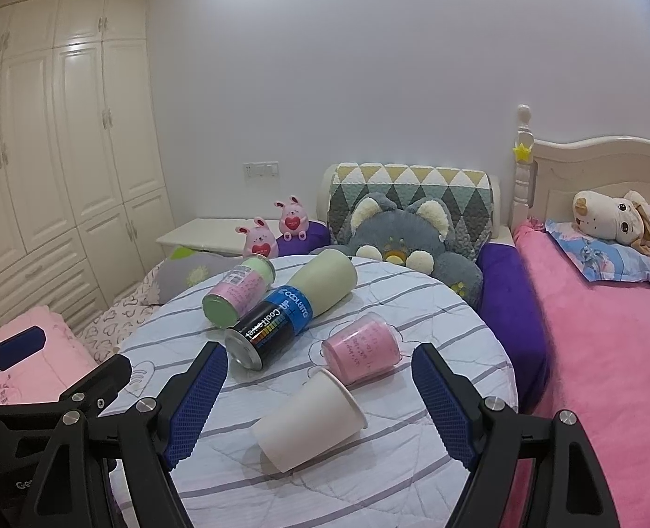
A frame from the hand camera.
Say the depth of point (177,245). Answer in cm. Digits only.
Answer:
148.6
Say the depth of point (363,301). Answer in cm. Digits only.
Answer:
44.4
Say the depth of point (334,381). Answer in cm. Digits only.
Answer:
22.4
